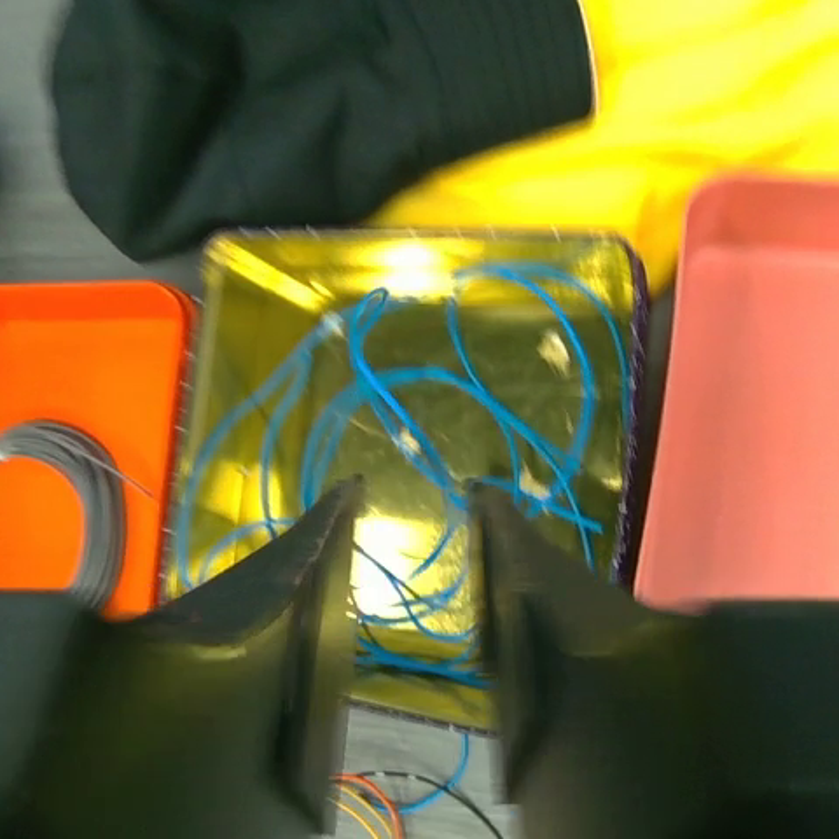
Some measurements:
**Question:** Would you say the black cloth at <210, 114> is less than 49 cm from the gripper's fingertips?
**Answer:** Yep

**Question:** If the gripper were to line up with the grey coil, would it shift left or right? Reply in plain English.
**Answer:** The lateral correction needed for the grey coil is to the left.

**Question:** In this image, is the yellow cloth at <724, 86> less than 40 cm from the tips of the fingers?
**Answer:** Yep

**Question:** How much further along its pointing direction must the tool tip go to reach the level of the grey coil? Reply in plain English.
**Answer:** The remaining forward travel before the fingers are even with the grey coil is 12.8 cm.

